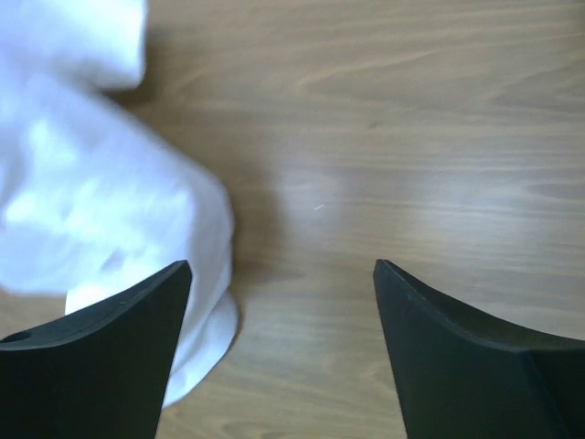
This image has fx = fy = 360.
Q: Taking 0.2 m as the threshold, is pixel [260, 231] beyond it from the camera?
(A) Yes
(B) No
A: A
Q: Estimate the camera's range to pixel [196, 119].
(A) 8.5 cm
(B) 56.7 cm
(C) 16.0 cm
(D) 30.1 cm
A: D
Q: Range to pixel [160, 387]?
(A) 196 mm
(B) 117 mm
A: B
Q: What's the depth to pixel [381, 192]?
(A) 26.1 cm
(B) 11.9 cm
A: A
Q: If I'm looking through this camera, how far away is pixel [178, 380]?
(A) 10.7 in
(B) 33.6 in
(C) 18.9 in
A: A
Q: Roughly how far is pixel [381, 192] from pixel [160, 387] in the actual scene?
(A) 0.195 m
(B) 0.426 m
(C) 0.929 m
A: A
